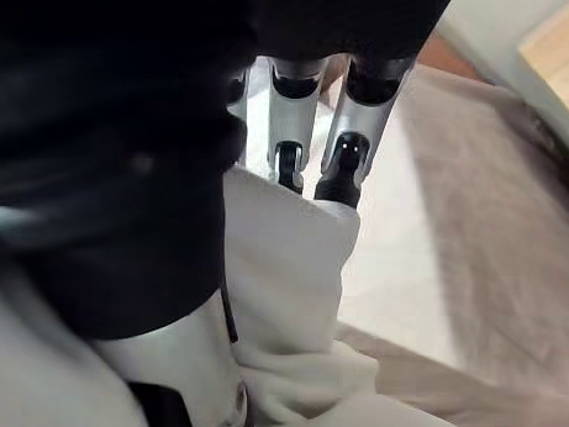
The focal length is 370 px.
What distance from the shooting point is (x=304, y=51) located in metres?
0.087

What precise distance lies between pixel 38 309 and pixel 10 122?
0.100 ft

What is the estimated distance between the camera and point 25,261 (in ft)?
0.177

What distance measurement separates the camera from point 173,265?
6.3 centimetres

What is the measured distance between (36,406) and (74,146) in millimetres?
40

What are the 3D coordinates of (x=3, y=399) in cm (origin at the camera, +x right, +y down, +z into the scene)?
(-4.1, 2.7, 5.0)

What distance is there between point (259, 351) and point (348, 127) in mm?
81

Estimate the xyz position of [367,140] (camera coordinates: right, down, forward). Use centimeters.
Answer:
(2.8, -2.5, 13.5)

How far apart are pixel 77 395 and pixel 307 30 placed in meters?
0.080

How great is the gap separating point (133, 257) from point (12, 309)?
2.0 cm

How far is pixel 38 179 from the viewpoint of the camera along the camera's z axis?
0.049 m

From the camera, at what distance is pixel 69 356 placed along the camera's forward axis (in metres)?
0.059

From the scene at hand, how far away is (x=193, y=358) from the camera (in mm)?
71

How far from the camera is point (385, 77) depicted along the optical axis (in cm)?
11.4

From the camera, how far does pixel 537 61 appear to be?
650 mm

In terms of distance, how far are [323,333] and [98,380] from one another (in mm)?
64

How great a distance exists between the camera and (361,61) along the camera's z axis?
0.364ft

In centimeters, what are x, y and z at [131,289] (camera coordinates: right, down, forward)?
(-2.6, 1.3, 6.0)
